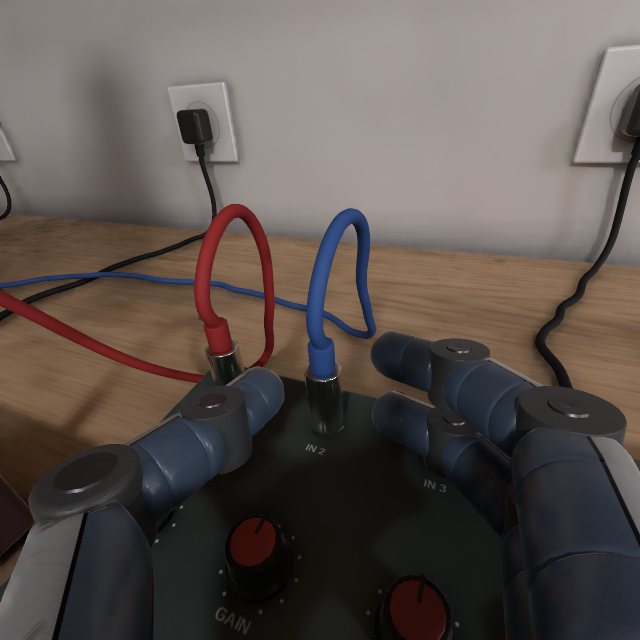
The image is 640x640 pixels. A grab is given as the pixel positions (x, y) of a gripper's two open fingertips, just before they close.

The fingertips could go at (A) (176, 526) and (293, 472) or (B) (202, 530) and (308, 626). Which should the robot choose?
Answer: B

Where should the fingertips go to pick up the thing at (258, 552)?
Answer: [[189, 602], [322, 527]]

